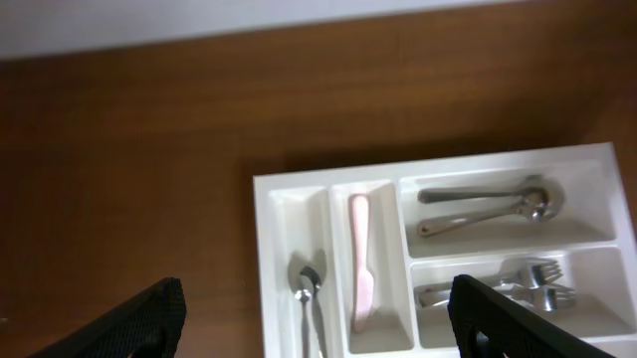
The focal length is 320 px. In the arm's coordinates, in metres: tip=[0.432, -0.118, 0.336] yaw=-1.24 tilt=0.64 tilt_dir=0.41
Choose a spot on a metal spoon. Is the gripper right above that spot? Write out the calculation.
Metal spoon: pixel (309, 272)
Spot straight below the gripper: (332, 252)
Gap right in the image ~ -0.030 m
Gap up in the image ~ -0.027 m
Image right, in the arm's axes = (cos(yaw), sin(yaw)) = (cos(-1.24), sin(-1.24)) = (0.325, -0.946)
Image up, in the arm's axes = (-sin(yaw), cos(yaw)) = (0.946, 0.325)
Move = gap right * image right + gap up * image up = -0.030 * (0.325, -0.946) + (-0.027) * (0.946, 0.325) = (-0.035, 0.020) m
Goal = tip + move = (0.432, -0.118) + (-0.035, 0.020) = (0.397, -0.098) m
Length of the move = sqrt((-0.035)**2 + 0.020**2) = 0.040 m
Lined up (within 0.02 m)? 0.040 >= 0.02, so no
